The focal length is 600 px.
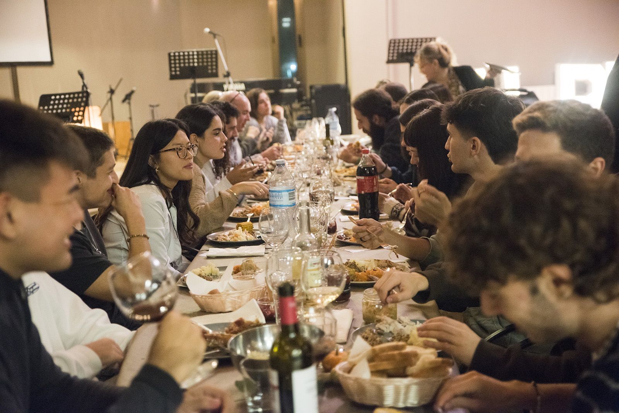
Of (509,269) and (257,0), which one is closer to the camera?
(509,269)

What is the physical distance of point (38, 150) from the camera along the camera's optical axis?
1007 mm

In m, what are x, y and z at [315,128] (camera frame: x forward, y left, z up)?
(5.56, -0.06, 0.73)

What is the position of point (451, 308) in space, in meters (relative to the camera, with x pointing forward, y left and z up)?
(1.91, -0.45, -0.32)

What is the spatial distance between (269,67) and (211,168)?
9184 mm

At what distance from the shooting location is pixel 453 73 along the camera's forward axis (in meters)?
6.12

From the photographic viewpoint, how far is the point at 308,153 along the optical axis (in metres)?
4.57

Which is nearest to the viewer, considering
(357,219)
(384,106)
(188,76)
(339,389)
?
(339,389)

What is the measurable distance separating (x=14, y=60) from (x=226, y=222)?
5.54 metres

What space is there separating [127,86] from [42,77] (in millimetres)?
1545

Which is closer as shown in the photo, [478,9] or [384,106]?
[384,106]

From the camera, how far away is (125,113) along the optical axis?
11.9 meters

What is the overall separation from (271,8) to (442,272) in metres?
11.5

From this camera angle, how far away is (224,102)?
4.53 metres

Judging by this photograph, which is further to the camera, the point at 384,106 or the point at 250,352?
the point at 384,106

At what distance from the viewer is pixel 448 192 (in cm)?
280

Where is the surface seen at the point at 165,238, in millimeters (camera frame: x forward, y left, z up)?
(2668, 640, -142)

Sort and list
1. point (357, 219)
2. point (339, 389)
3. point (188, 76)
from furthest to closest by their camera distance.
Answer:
point (188, 76)
point (357, 219)
point (339, 389)

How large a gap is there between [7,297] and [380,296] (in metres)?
0.87

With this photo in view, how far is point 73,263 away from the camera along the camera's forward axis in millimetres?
1869

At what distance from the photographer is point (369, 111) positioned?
4977 millimetres

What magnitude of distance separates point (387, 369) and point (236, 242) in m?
1.50

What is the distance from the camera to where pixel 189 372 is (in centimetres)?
100
